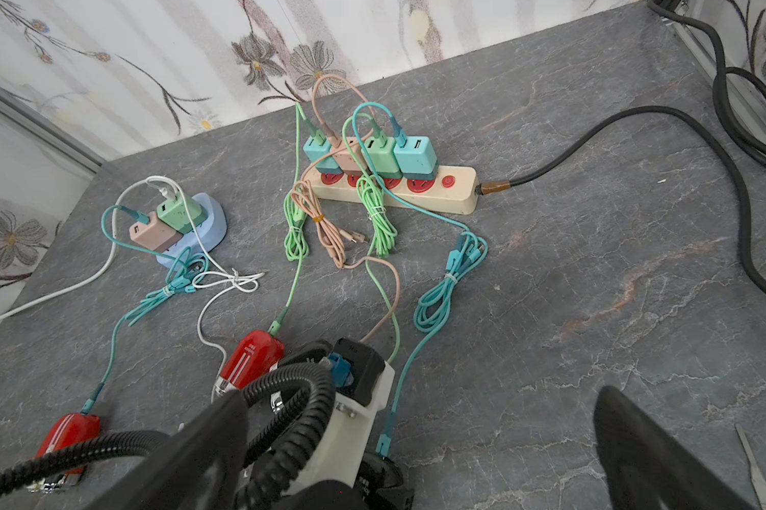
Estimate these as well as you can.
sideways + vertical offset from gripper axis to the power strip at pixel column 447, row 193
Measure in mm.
right by 34 mm, down by 71 mm

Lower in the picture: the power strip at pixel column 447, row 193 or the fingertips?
the fingertips

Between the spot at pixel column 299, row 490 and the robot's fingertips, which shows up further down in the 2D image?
the spot at pixel column 299, row 490

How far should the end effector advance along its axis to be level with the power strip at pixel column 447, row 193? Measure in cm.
31.0 cm

